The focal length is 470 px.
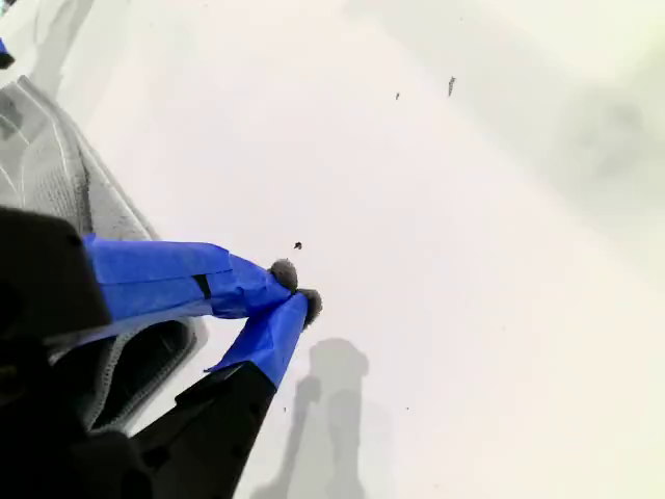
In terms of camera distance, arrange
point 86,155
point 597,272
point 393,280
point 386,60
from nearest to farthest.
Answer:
point 597,272
point 393,280
point 386,60
point 86,155

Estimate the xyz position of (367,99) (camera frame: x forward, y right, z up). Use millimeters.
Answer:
(216, 14, 69)

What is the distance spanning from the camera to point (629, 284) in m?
0.14

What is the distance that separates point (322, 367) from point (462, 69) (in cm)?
13.2

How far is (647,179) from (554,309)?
0.05 m

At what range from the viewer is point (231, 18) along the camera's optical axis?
0.31 metres

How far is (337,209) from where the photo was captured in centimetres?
19.8

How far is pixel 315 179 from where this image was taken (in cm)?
21.1

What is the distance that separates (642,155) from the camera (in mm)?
147

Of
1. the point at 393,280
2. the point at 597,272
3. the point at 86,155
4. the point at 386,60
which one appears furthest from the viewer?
the point at 86,155

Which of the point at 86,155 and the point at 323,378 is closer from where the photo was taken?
the point at 323,378

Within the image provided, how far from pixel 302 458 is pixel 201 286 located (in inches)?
3.66

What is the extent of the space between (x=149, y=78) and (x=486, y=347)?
0.30m

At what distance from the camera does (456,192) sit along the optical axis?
6.82 inches

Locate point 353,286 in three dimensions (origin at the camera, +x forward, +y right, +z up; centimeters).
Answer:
(17.9, 0.7, -1.4)

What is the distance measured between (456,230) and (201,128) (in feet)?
0.56

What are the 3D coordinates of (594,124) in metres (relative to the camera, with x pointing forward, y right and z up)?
(0.158, 0.086, 0.042)

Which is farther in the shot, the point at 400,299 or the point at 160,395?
the point at 160,395

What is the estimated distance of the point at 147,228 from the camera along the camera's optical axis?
0.26 m

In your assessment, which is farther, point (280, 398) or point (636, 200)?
point (280, 398)

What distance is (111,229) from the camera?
0.891 ft

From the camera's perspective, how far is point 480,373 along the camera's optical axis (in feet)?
0.48

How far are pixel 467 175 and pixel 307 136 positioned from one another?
85 millimetres
